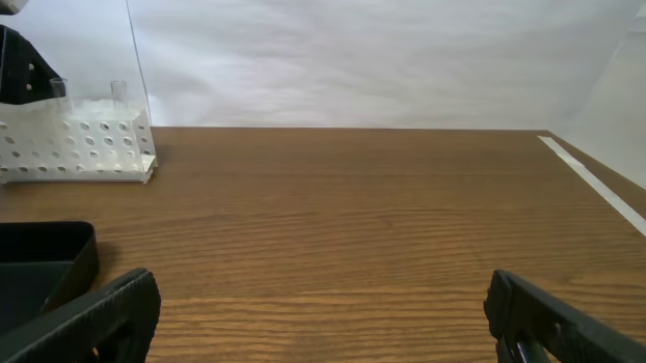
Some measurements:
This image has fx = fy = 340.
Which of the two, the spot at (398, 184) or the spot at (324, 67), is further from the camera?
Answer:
The spot at (324, 67)
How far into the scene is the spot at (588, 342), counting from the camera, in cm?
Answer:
6.3 cm
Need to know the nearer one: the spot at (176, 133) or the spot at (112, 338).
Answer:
The spot at (112, 338)
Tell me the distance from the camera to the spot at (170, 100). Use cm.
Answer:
57.9 cm
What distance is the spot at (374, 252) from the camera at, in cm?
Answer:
36.5 cm
